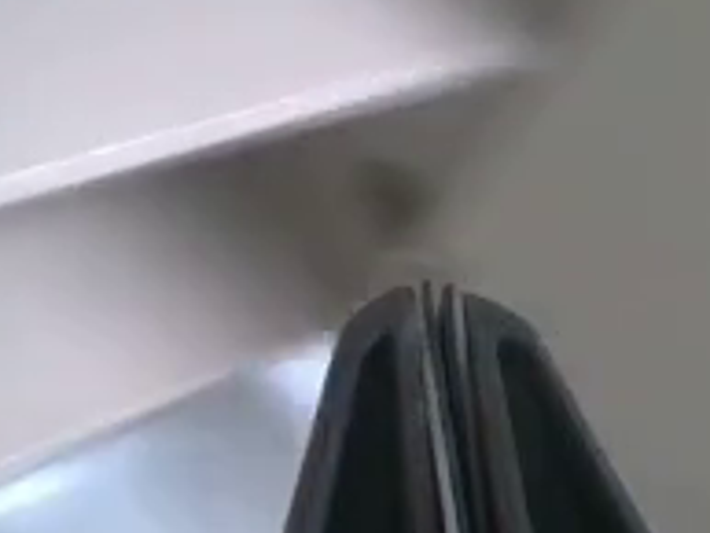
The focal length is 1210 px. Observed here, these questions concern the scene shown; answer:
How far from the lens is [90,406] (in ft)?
2.425

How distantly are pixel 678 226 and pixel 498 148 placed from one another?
0.124 metres

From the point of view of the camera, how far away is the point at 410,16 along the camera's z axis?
2.040 ft

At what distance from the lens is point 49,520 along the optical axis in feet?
2.549

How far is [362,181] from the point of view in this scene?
32.42 inches

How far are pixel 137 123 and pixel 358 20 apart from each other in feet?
0.491

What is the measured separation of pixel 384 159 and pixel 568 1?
18.4 centimetres

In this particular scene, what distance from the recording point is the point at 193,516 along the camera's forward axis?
82.1cm

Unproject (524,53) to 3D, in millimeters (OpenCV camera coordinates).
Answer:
(91, -113, 655)

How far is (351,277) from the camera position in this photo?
2.777ft

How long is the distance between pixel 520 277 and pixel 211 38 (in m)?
0.284

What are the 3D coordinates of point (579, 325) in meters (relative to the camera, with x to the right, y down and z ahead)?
(0.137, 0.037, 0.730)

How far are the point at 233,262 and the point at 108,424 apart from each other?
0.155m

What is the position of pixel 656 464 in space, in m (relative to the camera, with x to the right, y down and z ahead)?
(0.185, 0.122, 0.725)

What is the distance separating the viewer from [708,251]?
65.2cm

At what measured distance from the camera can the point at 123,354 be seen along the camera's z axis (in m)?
0.771

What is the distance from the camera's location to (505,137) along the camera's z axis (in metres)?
0.722
